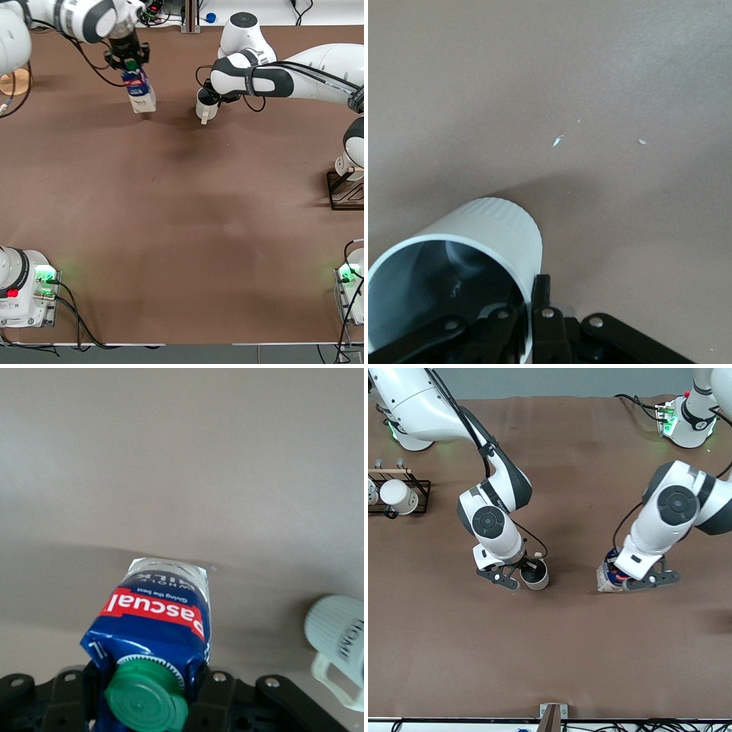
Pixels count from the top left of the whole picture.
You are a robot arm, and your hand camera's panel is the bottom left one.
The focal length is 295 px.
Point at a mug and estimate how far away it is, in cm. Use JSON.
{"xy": [359, 646], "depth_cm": 27.0}
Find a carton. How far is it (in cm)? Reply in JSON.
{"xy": [156, 633], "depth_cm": 13.2}
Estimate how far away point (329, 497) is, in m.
0.342
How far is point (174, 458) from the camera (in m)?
0.326
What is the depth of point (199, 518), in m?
0.338
